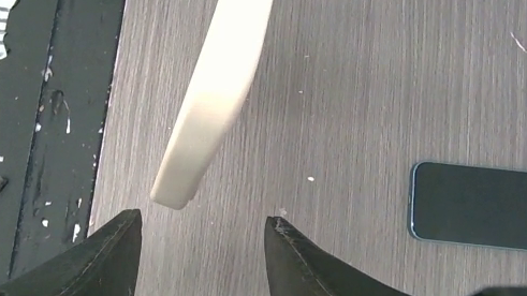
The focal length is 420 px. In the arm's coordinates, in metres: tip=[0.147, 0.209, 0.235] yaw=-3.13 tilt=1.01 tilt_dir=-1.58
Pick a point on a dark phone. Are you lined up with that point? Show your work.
Dark phone: at (460, 203)
Spot straight below the gripper: (195, 230)
Gap right in the image ≈ 0.234 m
Gap up in the image ≈ 0.025 m
Image right, in the arm's axes = (cos(yaw), sin(yaw)) = (cos(-3.13), sin(-3.13)) = (-1.000, -0.012)
Image up, in the arm's axes = (-sin(yaw), cos(yaw)) = (0.012, -1.000)
Move = gap right × image right + gap up × image up = 0.234 × (-1.000, -0.012) + 0.025 × (0.012, -1.000) = (-0.234, -0.028) m
Goal = tip + move = (0.147, 0.209) + (-0.234, -0.028) = (-0.087, 0.181) m
Length of the move = √((-0.234)² + (-0.028)²) = 0.236 m
Lined up (within 0.02 m)? 0.236 ≥ 0.02, so no
